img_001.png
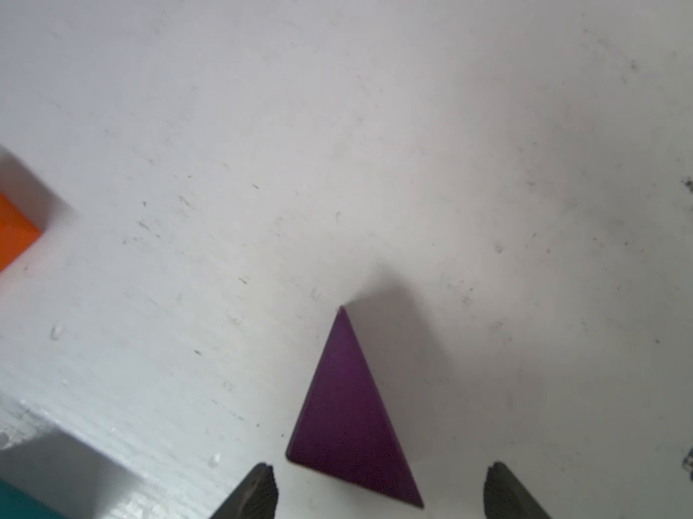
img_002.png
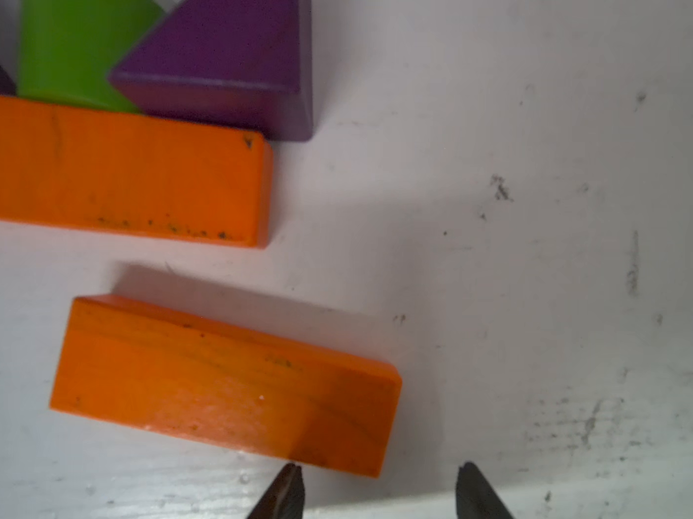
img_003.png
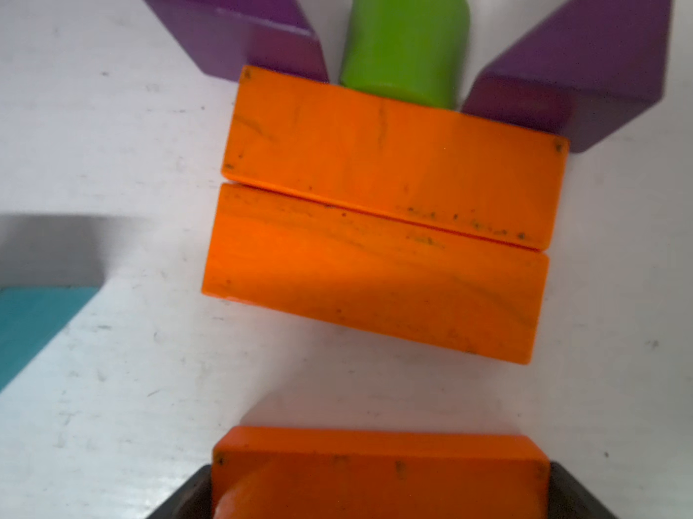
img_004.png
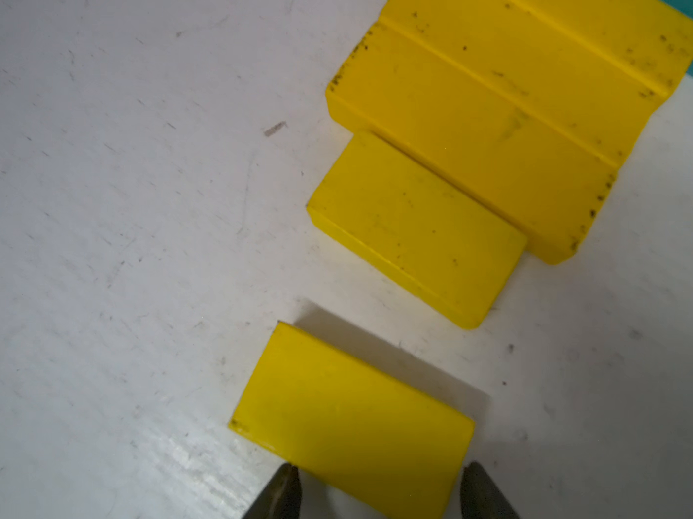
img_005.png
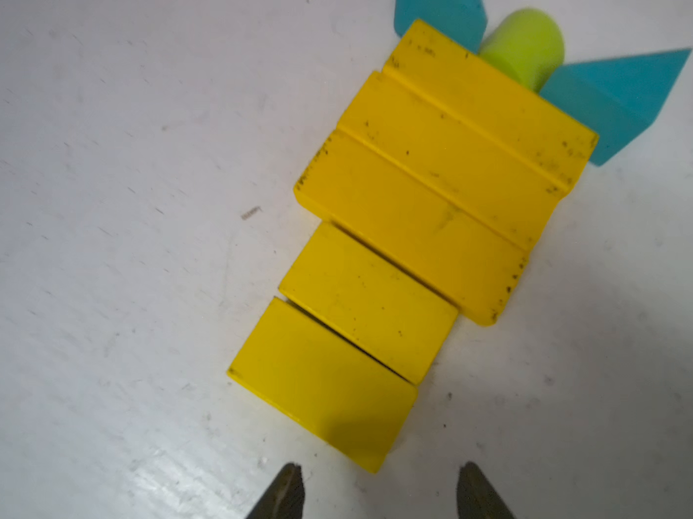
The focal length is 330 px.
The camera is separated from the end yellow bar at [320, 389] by 11.5 cm.
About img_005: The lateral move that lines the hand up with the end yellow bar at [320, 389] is 2.2 cm to the left.
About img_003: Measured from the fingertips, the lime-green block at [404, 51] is 11.0 cm away.
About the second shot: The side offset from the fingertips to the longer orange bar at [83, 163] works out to 7.5 cm to the left.
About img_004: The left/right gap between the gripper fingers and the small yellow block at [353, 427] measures 0.8 cm to the left.
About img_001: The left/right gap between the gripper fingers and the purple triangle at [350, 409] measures 0.9 cm to the left.
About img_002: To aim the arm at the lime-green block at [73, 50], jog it 7.8 cm to the left and 10.1 cm up.
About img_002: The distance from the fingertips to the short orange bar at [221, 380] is 5.2 cm.
